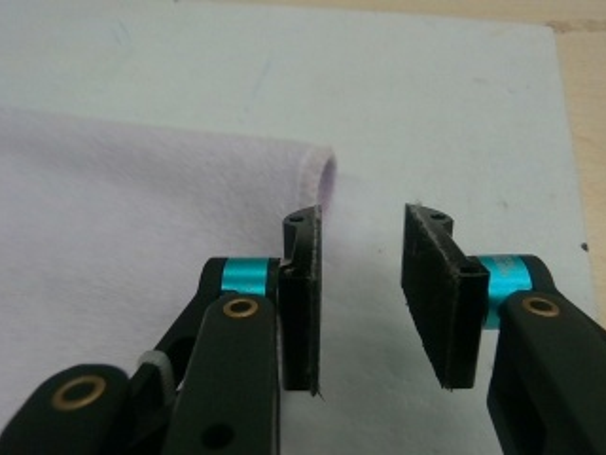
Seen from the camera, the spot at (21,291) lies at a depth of 0.133 metres.
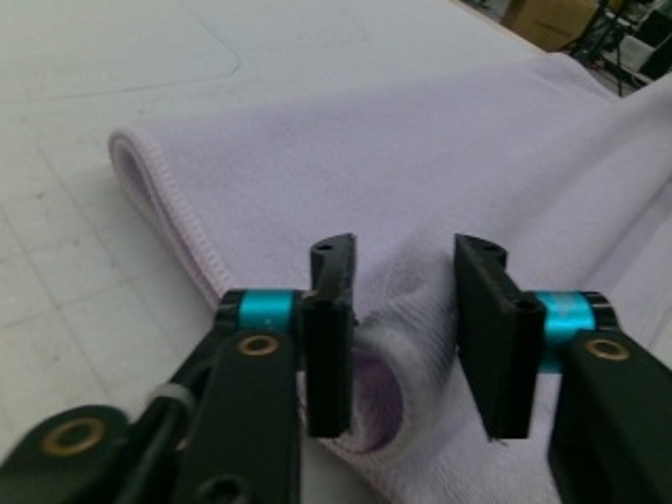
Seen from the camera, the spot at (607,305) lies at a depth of 0.078 metres.
